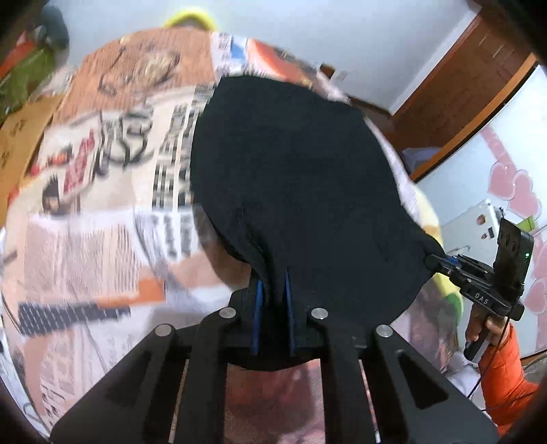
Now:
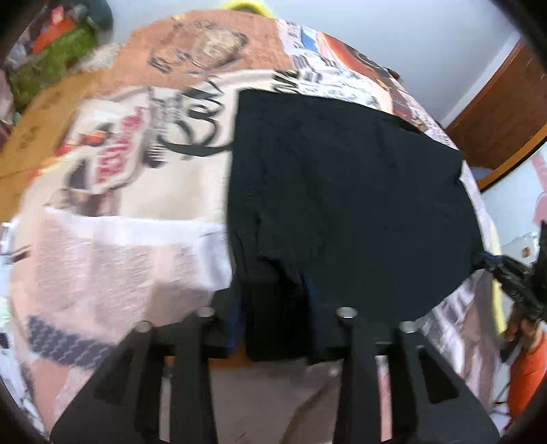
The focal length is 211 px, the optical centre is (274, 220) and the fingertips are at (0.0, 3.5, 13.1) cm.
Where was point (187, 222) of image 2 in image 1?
[125, 212]
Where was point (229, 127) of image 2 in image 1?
[153, 142]
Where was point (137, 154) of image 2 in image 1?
[91, 169]
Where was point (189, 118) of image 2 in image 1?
[127, 136]
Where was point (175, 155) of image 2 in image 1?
[116, 167]
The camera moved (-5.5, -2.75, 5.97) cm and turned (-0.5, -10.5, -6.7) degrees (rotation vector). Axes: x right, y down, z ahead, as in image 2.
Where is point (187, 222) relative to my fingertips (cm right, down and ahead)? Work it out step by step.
Same point in image 1: (125, 212)
Lens distortion: too large to triangulate
Estimated depth ≈ 14.2 cm
Right of the camera ≈ -6.2 cm
Down from the camera ≈ 0.1 cm
Offset = (right, down, depth) - fingertips = (-6.2, 0.1, 14.2) - (0.0, 3.5, 13.1) = (-6.2, -3.4, 1.1) cm
Between the fingers? no
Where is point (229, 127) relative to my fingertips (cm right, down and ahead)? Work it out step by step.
Same point in image 1: (153, 142)
Lens distortion: too large to triangulate
Estimated depth ≈ 20.3 cm
Right of the camera ≈ -4.7 cm
Down from the camera ≈ -9.8 cm
Offset = (right, down, depth) - fingertips = (-4.7, -9.8, 20.3) - (0.0, 3.5, 13.1) = (-4.7, -13.3, 7.2) cm
Between the fingers? no
